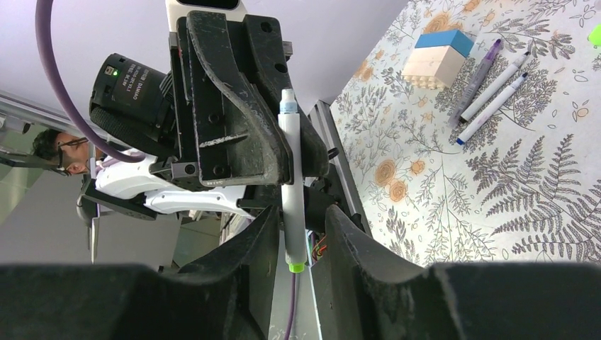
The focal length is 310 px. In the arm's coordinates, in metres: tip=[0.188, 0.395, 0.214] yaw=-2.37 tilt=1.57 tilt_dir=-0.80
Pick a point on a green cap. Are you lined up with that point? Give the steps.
Green cap: at (297, 268)
Spot straight below the gripper: (527, 290)
Offset right in the image ≈ -0.007 m
Offset up in the image ≈ -0.027 m, after correcting for the viewing angle (in raw pixels, the point is above the landing spot)
Image right, in the arm's axes = (cos(yaw), sin(yaw)) = (cos(-2.37), sin(-2.37)) = (-0.717, -0.697)
Image up, in the arm's axes = (-sin(yaw), cos(yaw)) = (0.697, -0.717)
Move = offset right · image right + offset up · image up = -0.007 · (-0.717, -0.697) + (-0.027) · (0.697, -0.717) = (-0.014, 0.024) m
Target = tip + move = (0.188, 0.395) + (-0.014, 0.024) = (0.174, 0.419) m
Distance to move = √((-0.014)² + 0.024²) = 0.028 m
Lined up (within 0.02 m)? 0.028 ≥ 0.02, so no
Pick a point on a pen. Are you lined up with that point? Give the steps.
Pen: at (509, 90)
Spot straight below the gripper: (527, 290)
Offset right in the image ≈ 0.068 m, after correcting for the viewing angle (in raw pixels, the point is left of the landing spot)
Offset up in the image ≈ 0.170 m
Image right, in the arm's axes = (cos(yaw), sin(yaw)) = (cos(-2.37), sin(-2.37)) = (-0.717, -0.697)
Image up, in the arm's axes = (-sin(yaw), cos(yaw)) = (0.697, -0.717)
Move = offset right · image right + offset up · image up = 0.068 · (-0.717, -0.697) + 0.170 · (0.697, -0.717) = (0.070, -0.169) m
Target = tip + move = (0.188, 0.395) + (0.070, -0.169) = (0.258, 0.226) m
Distance to move = √(0.070² + (-0.169)²) = 0.183 m
Lined up (within 0.02 m)? 0.183 ≥ 0.02, so no
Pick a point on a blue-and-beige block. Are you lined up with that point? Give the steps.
Blue-and-beige block: at (443, 47)
Spot straight below the gripper: (527, 290)
Offset right in the image ≈ 0.044 m, after correcting for the viewing angle (in raw pixels, the point is left of the landing spot)
Offset up in the image ≈ 0.262 m
Image right, in the arm's axes = (cos(yaw), sin(yaw)) = (cos(-2.37), sin(-2.37)) = (-0.717, -0.697)
Image up, in the arm's axes = (-sin(yaw), cos(yaw)) = (0.697, -0.717)
Move = offset right · image right + offset up · image up = 0.044 · (-0.717, -0.697) + 0.262 · (0.697, -0.717) = (0.151, -0.219) m
Target = tip + move = (0.188, 0.395) + (0.151, -0.219) = (0.339, 0.176) m
Distance to move = √(0.151² + (-0.219)²) = 0.266 m
Lined up (within 0.02 m)? 0.266 ≥ 0.02, so no
